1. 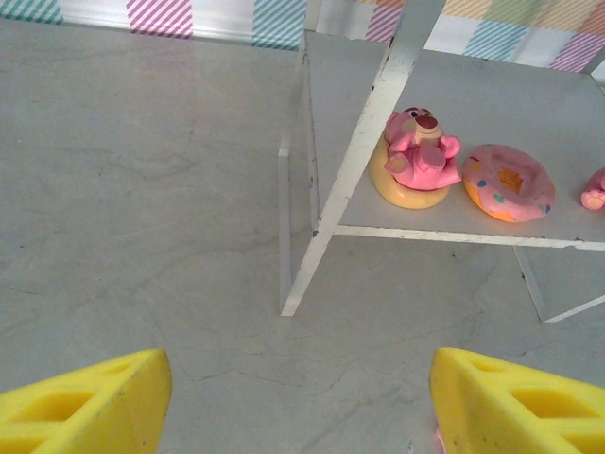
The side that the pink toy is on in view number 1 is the right.
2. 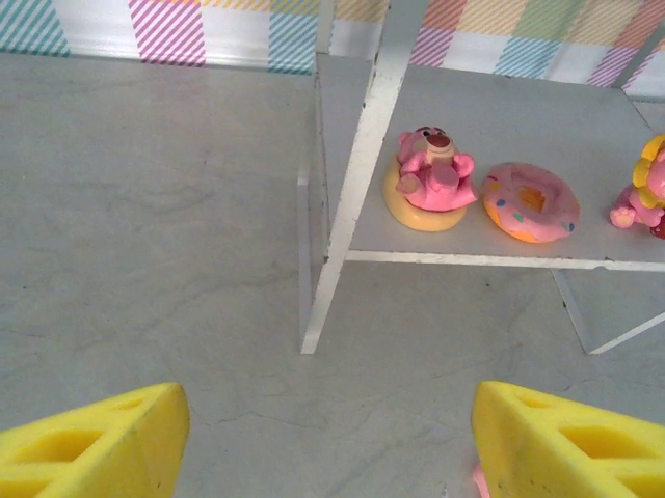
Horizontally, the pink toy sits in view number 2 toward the right.
